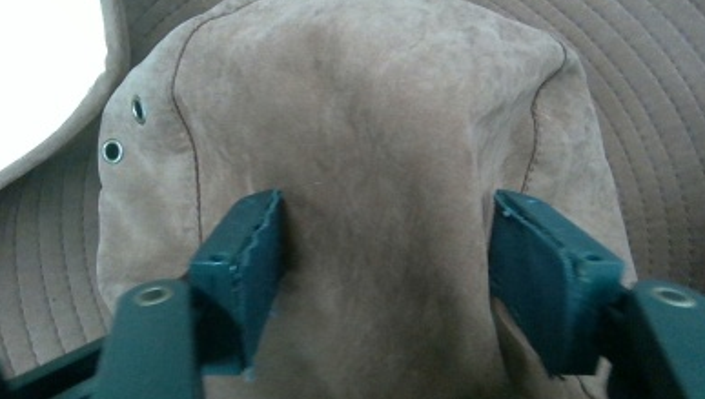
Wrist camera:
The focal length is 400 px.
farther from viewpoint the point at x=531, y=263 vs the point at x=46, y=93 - The point at x=46, y=93.
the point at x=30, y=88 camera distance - 19.6 centimeters.
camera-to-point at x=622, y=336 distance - 6.5 centimeters.
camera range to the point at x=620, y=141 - 18.0 centimeters.
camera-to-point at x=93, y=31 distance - 19.6 centimeters.
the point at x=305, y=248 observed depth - 9.4 centimeters.
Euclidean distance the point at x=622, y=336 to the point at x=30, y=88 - 25.6 centimeters.
